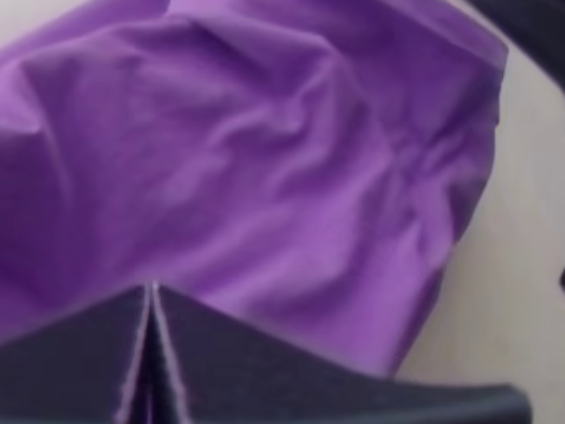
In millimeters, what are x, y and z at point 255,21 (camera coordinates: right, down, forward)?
(-10, -83, 237)

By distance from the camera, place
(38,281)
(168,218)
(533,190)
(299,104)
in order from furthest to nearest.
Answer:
1. (533,190)
2. (299,104)
3. (168,218)
4. (38,281)

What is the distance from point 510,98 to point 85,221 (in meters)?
0.375

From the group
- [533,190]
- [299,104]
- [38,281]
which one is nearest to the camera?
[38,281]

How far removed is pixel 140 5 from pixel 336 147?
10.6cm

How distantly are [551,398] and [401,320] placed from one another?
0.719 feet

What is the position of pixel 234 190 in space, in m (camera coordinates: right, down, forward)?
(-0.019, -0.008, 0.220)

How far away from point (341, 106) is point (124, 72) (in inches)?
3.84

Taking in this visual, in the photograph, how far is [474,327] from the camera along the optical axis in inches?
12.62

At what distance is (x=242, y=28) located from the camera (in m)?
0.232

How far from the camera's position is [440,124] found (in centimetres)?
28.0

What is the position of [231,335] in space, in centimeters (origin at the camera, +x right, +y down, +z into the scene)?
(-0.6, 1.7, 7.5)

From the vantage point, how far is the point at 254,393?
52mm

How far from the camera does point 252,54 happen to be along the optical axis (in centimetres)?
23.7

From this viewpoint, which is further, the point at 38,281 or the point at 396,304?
the point at 396,304

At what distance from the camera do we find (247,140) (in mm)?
227

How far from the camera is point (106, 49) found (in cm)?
20.4

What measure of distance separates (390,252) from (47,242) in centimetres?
14.3

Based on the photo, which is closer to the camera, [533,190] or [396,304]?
[396,304]

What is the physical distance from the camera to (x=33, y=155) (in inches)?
6.30

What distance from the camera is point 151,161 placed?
205 mm

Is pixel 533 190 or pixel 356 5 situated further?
pixel 533 190

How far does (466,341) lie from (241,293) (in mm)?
172
